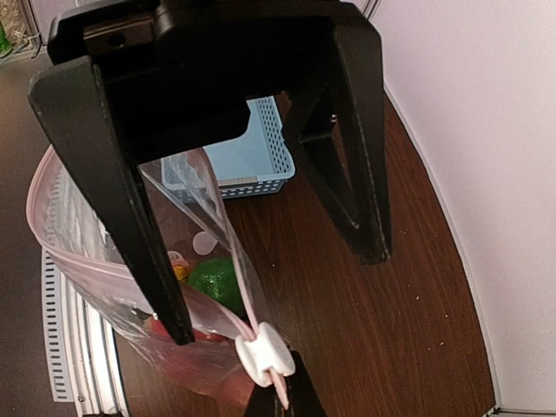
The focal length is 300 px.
### Is it more than 110 cm from the camera to the spot at pixel (485,162)?
nope

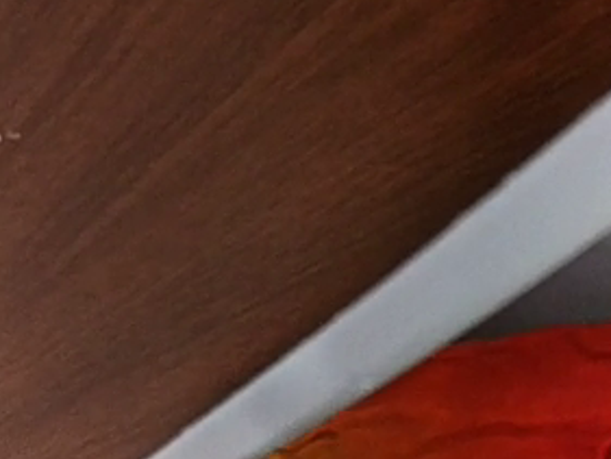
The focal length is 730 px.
### Is it more than 10 cm from the camera to the spot at pixel (151,307)?
yep

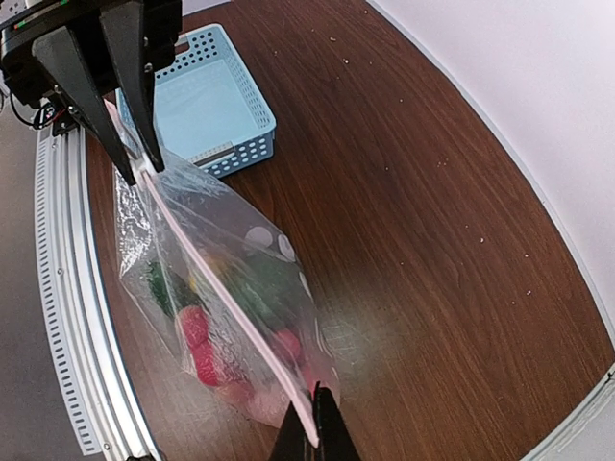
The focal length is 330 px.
### Is it more than 30 cm from the camera to the spot at pixel (260,197)?
yep

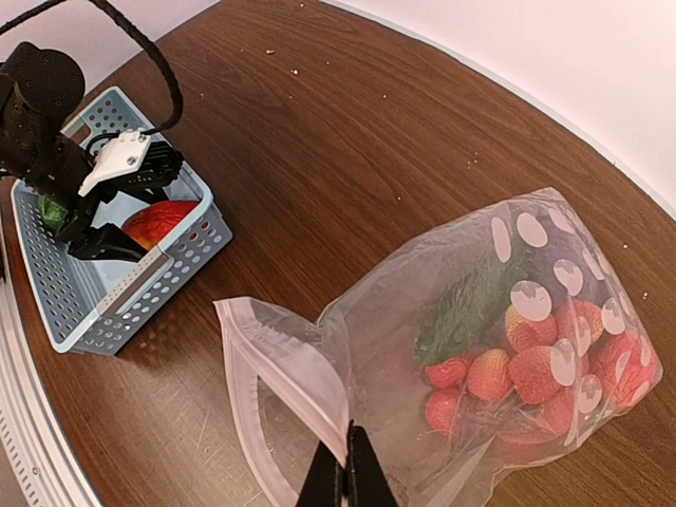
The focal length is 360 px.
### Is it more than 40 cm from the camera to the spot at pixel (185,376)?
nope

